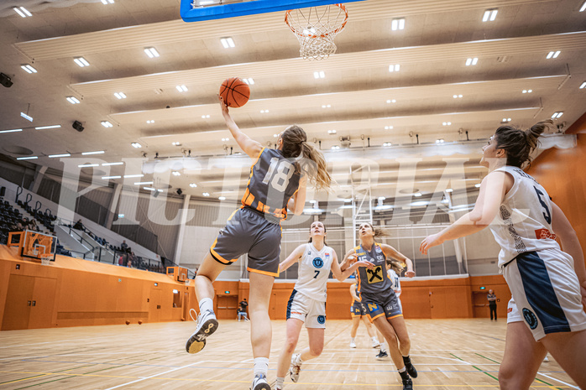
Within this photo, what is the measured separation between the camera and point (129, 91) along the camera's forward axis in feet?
38.7

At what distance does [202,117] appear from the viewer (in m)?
13.5

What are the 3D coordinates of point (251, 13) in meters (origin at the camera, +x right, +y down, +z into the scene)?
(-0.50, -2.20, 4.51)

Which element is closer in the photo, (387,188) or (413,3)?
(413,3)

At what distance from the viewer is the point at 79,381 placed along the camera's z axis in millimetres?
3844

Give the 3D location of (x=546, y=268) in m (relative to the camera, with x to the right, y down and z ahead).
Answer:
(1.16, 0.34, 1.70)

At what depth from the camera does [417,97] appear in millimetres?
11844

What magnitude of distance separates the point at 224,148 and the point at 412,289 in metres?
13.6

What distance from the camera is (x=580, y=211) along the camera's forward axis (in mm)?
12375

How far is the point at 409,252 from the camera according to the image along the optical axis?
2309 cm

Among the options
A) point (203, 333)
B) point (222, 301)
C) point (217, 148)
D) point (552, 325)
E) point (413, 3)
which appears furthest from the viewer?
point (222, 301)

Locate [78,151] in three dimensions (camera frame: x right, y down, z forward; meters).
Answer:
(-9.70, -1.97, 16.91)

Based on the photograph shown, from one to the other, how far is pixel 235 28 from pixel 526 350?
8.76 meters

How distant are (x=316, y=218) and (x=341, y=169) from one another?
772 centimetres

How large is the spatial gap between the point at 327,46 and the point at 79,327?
12.4 meters

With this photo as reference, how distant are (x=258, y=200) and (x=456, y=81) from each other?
11029mm

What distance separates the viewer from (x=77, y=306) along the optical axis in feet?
44.3

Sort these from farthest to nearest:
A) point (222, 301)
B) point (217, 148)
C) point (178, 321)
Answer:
point (222, 301) > point (178, 321) > point (217, 148)

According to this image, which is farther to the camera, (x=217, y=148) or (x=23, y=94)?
(x=217, y=148)

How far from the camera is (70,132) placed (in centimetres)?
1510

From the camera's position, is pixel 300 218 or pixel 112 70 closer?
pixel 112 70

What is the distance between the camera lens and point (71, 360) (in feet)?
18.0

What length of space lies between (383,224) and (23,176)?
20349mm
